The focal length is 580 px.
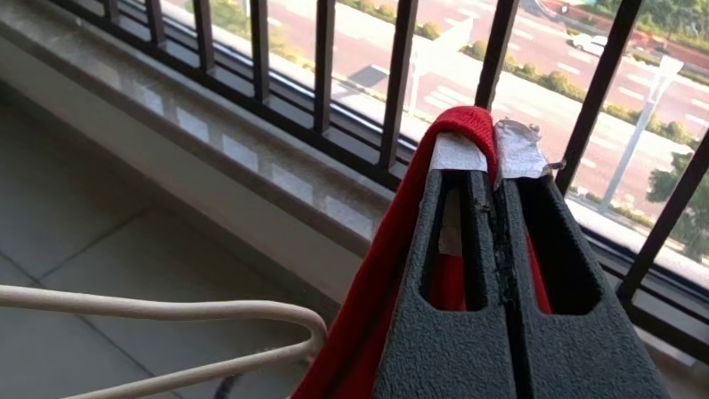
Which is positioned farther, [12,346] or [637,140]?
[12,346]

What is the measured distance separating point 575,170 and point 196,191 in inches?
28.92

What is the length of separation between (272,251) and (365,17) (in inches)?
18.64

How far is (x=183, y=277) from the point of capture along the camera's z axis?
3.762 ft

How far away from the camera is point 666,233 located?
27.46 inches

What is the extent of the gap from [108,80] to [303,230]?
48.1cm

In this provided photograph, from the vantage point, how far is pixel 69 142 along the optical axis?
4.586 feet

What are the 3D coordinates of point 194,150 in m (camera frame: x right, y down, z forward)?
(-0.279, -0.088, 1.066)

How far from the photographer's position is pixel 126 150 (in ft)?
4.263

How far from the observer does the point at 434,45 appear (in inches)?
31.26

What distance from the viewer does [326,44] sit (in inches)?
34.66

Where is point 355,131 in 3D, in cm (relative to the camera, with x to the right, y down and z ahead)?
(0.3, -11.2, 94.5)

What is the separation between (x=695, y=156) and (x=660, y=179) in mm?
67

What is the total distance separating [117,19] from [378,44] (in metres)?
0.597

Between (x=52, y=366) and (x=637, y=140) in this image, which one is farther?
(x=52, y=366)

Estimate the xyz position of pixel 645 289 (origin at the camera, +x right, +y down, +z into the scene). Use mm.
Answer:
(384, 120, 734)

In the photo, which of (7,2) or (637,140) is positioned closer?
(637,140)

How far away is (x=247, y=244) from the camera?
1.154 meters

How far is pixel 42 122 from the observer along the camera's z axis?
1435 mm

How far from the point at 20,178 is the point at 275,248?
61.5 centimetres

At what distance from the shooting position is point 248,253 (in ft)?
3.845
